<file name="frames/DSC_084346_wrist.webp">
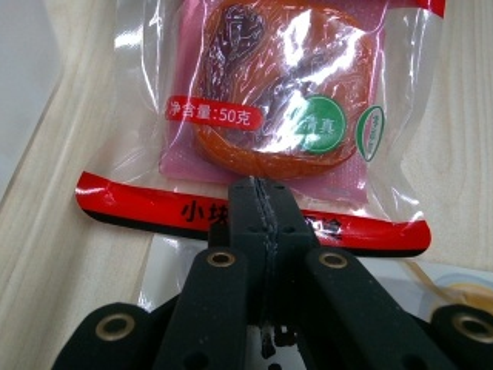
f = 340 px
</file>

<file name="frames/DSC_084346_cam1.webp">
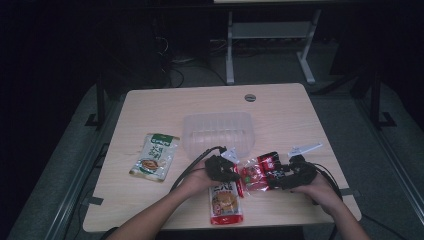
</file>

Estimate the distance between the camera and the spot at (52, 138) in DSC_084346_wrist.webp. 116 mm
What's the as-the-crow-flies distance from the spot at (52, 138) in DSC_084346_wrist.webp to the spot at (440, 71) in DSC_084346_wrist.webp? 164 mm
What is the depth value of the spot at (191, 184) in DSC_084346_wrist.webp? 104 mm
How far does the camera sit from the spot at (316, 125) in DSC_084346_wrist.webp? 103 mm
